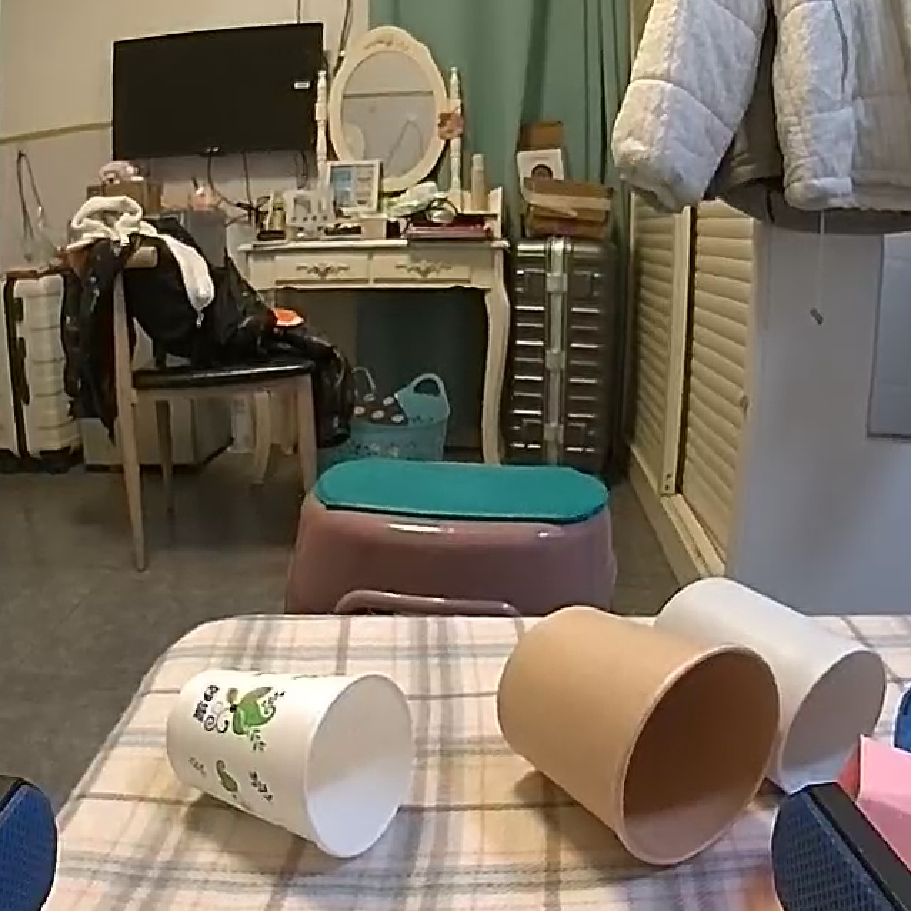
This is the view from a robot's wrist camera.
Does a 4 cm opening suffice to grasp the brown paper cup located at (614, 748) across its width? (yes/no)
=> No
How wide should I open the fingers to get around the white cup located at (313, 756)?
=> 5.6 cm
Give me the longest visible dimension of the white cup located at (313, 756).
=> 9.8 cm
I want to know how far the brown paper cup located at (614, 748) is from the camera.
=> 28.5 cm
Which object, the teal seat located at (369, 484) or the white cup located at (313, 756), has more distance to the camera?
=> The teal seat
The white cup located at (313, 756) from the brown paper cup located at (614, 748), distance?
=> 10.4 cm
